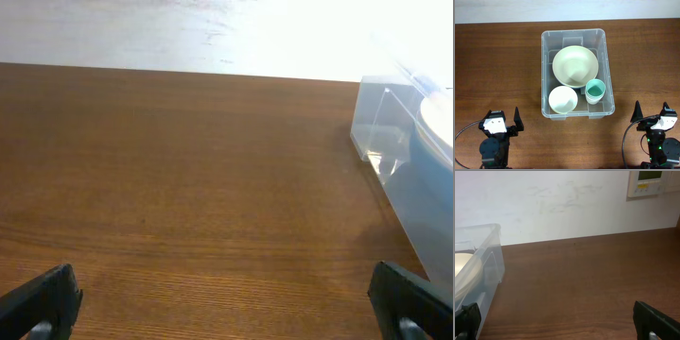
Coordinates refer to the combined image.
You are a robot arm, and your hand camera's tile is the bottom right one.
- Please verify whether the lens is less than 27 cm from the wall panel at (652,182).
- No.
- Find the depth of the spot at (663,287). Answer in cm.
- Around 36.2 cm.
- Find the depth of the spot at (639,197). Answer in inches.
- Around 23.0 in.
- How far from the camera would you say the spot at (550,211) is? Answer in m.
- Around 0.566 m.
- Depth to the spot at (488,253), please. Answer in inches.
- Around 12.1 in.
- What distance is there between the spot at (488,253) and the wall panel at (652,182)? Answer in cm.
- Around 58.2 cm.
